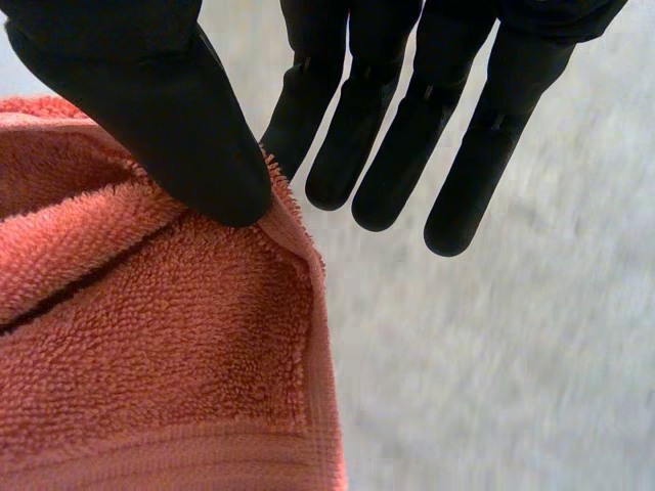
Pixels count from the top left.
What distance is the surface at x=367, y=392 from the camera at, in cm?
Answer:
64.5 cm
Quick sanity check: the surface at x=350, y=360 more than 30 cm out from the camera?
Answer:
yes
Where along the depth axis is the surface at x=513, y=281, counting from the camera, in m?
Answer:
0.599 m
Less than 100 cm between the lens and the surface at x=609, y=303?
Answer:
yes
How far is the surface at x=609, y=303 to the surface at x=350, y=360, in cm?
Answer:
38.5 cm
